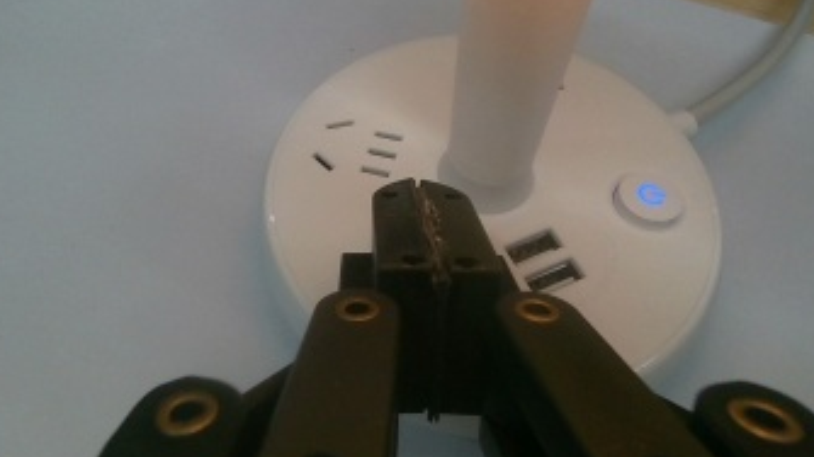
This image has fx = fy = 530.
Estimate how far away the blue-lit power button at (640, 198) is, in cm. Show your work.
Actual size ≈ 1.6 cm
Edge pixels: (614, 194), (682, 205)
Apparent size = √((682 - 614)² + (205 - 194)²) = 69 px
Distance from the camera = focal length × actual size / apparent size = 530 × 1.6 / 69 = 12.3 cm
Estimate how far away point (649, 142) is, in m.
0.14
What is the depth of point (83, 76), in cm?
20.5
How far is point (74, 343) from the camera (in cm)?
14.4
